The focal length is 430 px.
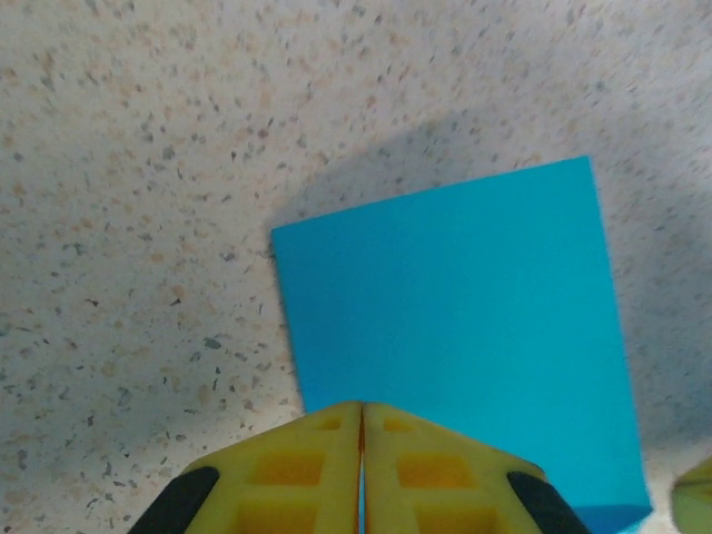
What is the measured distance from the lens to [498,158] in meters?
0.167

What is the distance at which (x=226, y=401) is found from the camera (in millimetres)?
129

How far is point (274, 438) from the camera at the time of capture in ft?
0.240

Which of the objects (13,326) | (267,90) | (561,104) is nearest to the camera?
(13,326)

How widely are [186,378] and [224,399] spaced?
13 millimetres

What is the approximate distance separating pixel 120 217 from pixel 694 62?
0.262 meters

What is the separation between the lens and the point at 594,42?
0.188m

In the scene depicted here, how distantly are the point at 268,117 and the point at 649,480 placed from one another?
0.683 feet

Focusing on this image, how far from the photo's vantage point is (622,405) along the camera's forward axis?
0.407ft

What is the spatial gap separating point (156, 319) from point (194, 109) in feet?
0.212

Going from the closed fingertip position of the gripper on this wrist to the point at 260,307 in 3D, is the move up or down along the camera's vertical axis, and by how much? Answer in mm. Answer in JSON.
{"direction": "up", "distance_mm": 21}

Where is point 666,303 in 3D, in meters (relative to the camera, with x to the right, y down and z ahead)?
(0.138, 0.016, 0.191)

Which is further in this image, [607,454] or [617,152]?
[617,152]

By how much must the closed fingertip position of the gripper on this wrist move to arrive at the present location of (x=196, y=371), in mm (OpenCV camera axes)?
(-48, -3, 34)

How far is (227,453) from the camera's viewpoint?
0.225 ft

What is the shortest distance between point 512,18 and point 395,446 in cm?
17.7

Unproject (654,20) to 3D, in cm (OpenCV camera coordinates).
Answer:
(14.1, -11.6, 20.2)

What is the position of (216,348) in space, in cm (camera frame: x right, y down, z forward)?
(-4.2, 2.5, 12.9)

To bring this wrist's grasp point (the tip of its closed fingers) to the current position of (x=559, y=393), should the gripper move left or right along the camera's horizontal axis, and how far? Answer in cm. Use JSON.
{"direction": "right", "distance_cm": 5.8}

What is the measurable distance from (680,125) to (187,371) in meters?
0.237

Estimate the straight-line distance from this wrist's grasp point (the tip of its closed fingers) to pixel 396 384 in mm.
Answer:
41

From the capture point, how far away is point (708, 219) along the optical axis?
204 millimetres

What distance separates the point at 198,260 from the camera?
0.130m

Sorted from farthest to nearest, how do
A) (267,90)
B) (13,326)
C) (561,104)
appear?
(561,104)
(267,90)
(13,326)

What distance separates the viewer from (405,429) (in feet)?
0.253

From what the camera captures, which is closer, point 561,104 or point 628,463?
point 628,463
